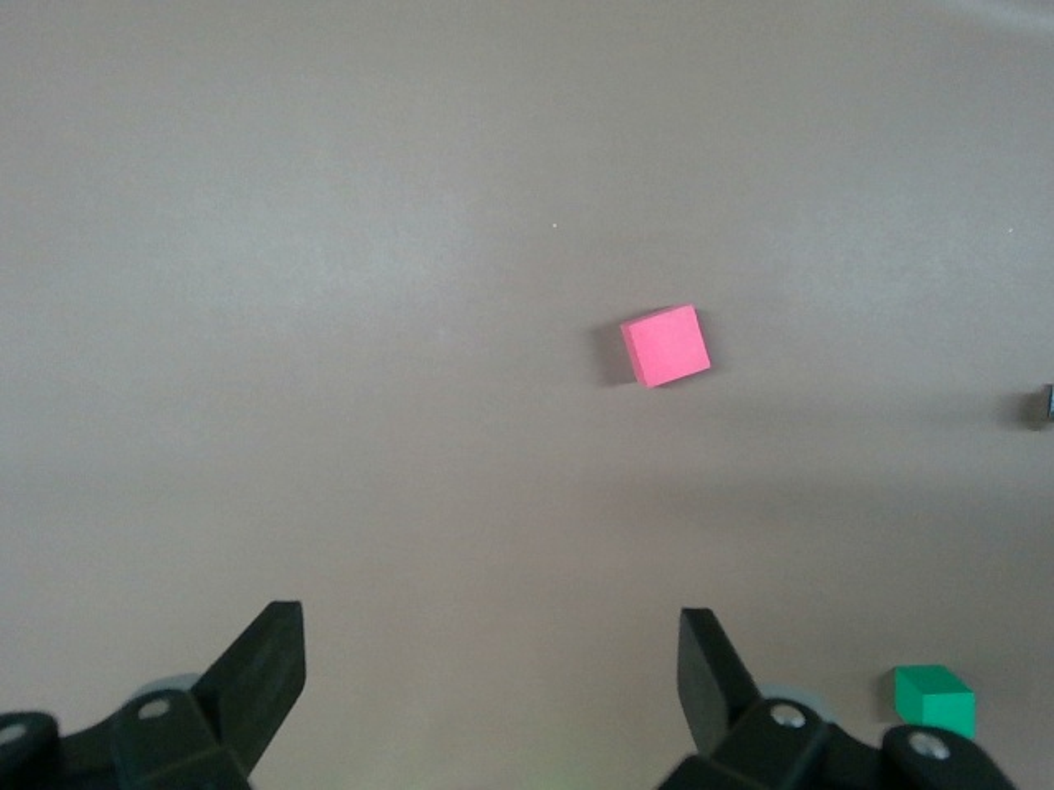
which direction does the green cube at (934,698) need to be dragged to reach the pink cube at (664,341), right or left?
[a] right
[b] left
b
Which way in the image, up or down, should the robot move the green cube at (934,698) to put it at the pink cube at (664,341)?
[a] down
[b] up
b
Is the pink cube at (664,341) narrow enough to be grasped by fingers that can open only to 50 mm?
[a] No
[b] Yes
a
